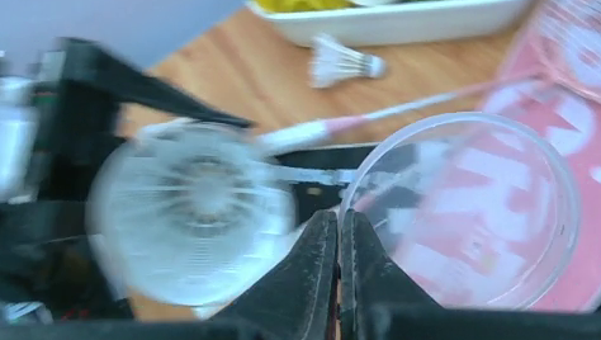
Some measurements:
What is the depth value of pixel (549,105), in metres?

Somewhere near 0.529 m.

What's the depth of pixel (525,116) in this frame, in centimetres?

Somewhere near 53.0 cm.

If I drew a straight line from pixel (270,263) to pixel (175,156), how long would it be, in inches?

Somewhere around 2.0 in.

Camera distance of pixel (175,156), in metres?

0.200 m from the camera.

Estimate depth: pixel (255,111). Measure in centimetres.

That's 68.0 cm.

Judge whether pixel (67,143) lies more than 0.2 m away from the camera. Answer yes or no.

Yes

